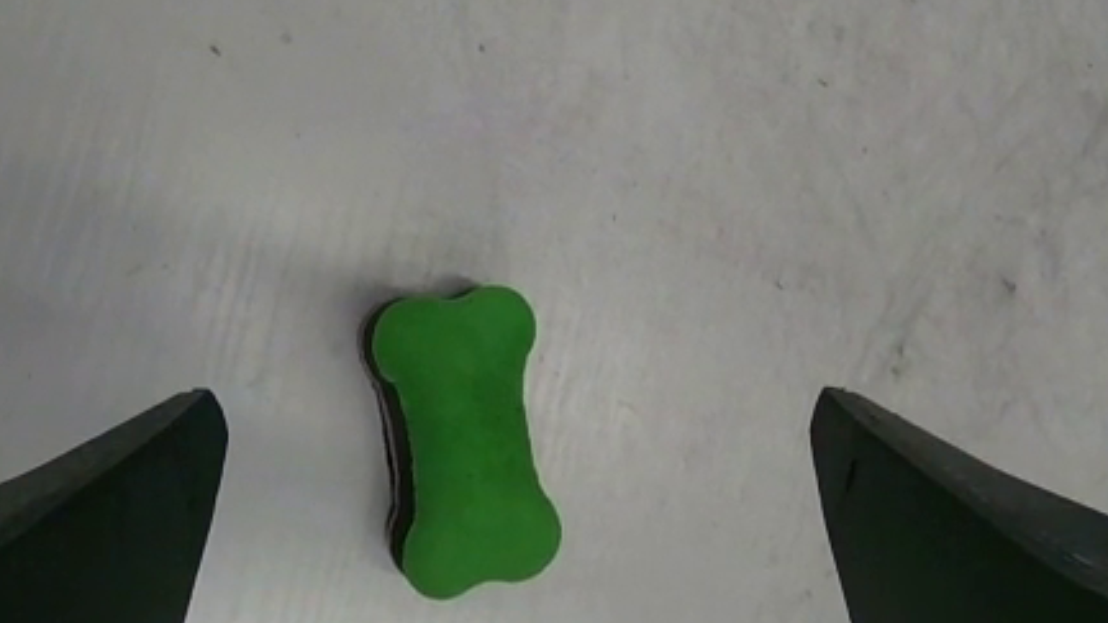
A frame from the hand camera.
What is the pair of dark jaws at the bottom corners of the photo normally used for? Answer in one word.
Gripping

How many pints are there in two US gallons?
There are 16 pints in two US gallons.

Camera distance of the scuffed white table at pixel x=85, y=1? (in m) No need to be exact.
0.22

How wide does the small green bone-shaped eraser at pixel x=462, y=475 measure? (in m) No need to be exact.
0.03

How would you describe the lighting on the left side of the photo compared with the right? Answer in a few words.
Dimmer, with soft shadows

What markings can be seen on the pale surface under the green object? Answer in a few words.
Dark specks and smudges

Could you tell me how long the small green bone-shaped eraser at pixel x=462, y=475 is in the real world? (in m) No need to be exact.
0.07

